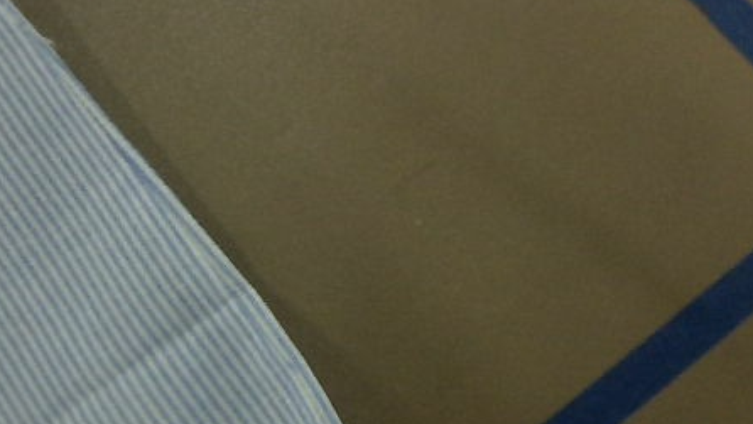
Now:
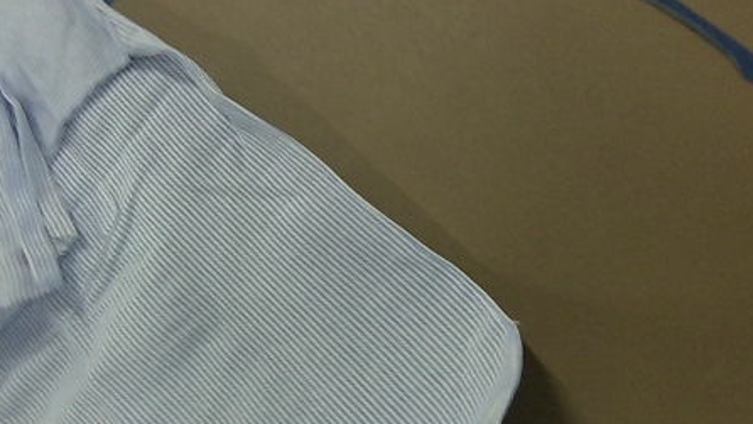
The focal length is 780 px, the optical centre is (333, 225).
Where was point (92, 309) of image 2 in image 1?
out of view
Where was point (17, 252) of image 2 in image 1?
out of view
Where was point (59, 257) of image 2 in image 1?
out of view
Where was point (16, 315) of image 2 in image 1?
out of view
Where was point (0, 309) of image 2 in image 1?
out of view
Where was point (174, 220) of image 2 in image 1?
out of view
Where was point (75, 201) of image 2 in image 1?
out of view
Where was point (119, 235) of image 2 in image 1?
out of view
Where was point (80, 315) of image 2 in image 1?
out of view
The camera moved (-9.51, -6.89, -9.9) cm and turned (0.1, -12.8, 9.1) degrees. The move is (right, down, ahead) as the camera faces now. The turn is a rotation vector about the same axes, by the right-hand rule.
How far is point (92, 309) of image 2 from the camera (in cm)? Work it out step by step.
Same point in image 1: out of view, so can't triangulate
Depth by eye ≈ 35.7 cm
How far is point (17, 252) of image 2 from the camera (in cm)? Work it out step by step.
Same point in image 1: out of view, so can't triangulate
Depth by eye ≈ 37.4 cm
